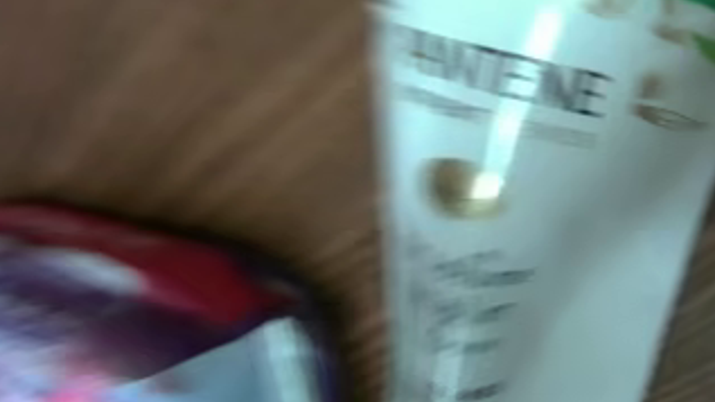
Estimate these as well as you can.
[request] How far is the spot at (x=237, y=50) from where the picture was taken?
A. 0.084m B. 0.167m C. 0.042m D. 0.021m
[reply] B
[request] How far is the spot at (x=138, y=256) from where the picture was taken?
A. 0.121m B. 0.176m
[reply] B
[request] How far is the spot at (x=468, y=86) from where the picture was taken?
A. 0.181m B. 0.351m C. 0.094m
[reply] C
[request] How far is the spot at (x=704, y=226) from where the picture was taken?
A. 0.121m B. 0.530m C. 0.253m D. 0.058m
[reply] A
